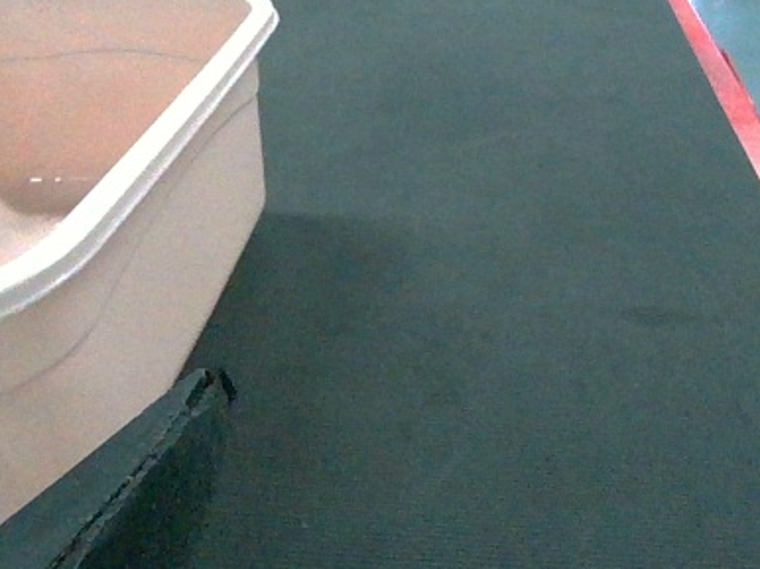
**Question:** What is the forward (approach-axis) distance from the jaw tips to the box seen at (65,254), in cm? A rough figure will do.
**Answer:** 13 cm

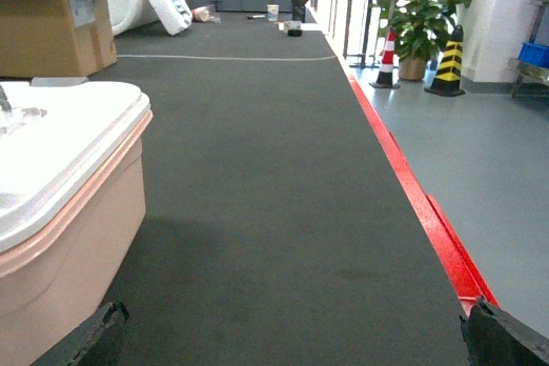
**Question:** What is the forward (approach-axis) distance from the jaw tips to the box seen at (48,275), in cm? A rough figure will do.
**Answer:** 15 cm

